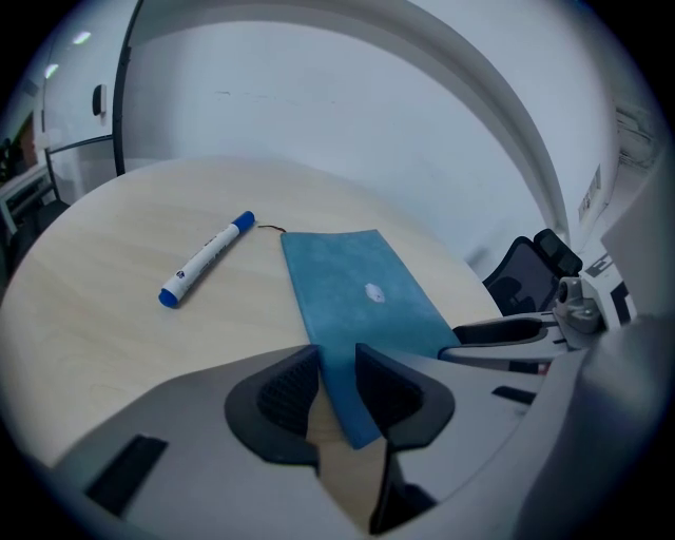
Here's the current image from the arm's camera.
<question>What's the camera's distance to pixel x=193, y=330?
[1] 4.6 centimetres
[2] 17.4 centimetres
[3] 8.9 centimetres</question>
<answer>3</answer>
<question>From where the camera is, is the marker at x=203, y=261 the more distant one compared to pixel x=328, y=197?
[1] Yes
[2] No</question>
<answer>2</answer>
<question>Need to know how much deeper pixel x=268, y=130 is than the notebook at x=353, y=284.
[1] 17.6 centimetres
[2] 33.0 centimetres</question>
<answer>2</answer>
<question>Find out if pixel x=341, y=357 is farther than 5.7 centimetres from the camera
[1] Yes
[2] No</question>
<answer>1</answer>
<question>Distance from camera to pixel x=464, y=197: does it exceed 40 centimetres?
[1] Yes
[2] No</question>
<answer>1</answer>
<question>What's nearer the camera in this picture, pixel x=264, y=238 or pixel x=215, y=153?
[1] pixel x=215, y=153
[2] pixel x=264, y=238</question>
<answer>2</answer>
